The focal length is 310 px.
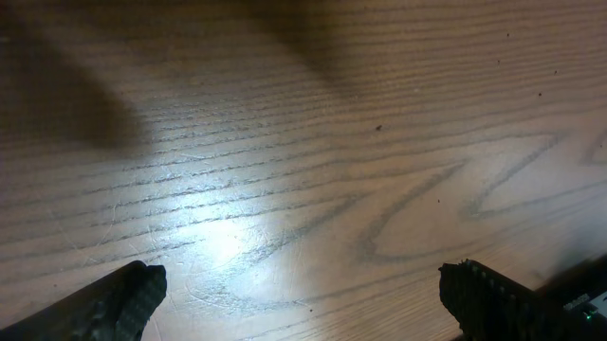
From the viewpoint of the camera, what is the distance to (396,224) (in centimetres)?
20.7

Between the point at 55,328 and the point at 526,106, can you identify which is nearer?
the point at 55,328

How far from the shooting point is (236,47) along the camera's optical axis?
126 millimetres

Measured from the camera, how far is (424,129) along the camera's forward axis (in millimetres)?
185

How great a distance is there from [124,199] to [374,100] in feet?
0.420

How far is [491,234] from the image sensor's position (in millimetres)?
260

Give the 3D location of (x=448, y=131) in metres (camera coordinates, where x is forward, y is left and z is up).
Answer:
(0.193, -0.089, 0.025)

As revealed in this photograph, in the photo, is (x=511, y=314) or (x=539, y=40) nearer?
(x=511, y=314)

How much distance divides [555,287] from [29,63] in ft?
1.629

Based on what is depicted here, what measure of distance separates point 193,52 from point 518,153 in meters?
0.236

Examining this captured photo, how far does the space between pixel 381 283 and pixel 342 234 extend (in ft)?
0.211

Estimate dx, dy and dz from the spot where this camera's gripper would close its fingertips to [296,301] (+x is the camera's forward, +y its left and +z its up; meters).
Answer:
(0.101, 0.005, -0.050)

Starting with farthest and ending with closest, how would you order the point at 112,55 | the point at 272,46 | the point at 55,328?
the point at 272,46 → the point at 112,55 → the point at 55,328

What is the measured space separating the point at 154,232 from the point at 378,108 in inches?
5.05

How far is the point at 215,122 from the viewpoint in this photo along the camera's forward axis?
13.5 centimetres

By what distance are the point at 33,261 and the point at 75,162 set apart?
48mm

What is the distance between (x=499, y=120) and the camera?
0.209 meters

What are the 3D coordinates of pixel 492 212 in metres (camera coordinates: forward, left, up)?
(0.248, -0.151, -0.034)

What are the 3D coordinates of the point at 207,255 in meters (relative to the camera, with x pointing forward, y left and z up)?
(0.158, 0.051, -0.043)

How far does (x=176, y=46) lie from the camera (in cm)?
11.8

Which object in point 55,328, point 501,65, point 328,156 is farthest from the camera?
point 501,65

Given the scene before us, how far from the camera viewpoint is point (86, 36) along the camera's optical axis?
0.347 ft

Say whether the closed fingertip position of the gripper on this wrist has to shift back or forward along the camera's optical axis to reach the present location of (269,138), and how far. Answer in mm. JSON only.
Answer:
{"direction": "forward", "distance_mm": 52}

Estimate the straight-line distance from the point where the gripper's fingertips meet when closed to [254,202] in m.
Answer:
0.069

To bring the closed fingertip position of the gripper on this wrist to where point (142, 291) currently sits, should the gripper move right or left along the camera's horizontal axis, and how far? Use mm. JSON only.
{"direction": "left", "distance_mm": 47}

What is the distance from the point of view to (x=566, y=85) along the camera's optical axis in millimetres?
225

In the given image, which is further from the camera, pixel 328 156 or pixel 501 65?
pixel 501 65
